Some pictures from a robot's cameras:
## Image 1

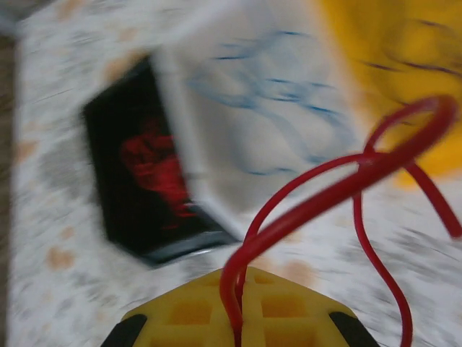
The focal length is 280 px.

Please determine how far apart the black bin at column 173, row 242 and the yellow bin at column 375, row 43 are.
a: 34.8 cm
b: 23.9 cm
b
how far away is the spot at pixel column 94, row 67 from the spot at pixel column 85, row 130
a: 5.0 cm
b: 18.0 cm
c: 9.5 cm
b
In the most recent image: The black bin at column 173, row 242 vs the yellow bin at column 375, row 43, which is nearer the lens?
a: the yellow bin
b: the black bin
a
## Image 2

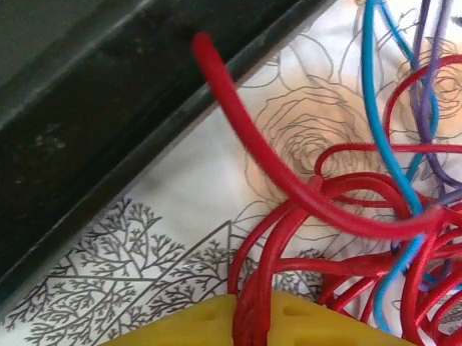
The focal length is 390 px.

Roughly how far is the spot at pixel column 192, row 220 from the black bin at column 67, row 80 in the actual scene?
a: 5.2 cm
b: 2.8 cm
a
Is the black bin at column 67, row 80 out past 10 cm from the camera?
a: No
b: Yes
a
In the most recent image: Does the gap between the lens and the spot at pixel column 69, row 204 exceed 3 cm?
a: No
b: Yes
b
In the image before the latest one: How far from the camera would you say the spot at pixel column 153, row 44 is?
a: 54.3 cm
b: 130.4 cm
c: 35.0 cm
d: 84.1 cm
c
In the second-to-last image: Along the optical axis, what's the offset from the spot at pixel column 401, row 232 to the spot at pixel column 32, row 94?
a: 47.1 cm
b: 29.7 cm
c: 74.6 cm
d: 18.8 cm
b
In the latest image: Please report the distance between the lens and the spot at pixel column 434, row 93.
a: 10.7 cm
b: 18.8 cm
a
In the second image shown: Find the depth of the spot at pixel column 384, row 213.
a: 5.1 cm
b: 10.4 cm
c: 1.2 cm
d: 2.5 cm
b
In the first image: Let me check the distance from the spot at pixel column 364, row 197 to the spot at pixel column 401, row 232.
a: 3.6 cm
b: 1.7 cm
a
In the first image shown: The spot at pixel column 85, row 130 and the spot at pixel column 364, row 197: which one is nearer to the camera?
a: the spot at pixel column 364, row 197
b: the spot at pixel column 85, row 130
a
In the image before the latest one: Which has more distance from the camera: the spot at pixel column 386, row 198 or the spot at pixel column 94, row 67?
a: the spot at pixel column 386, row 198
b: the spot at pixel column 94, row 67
b
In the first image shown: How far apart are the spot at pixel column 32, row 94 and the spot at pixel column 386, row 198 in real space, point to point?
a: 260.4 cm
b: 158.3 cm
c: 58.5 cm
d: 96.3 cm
c
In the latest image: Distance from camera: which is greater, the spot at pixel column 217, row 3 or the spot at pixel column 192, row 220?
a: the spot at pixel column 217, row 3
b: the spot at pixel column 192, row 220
b
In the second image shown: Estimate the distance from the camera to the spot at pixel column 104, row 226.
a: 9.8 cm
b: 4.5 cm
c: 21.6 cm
a
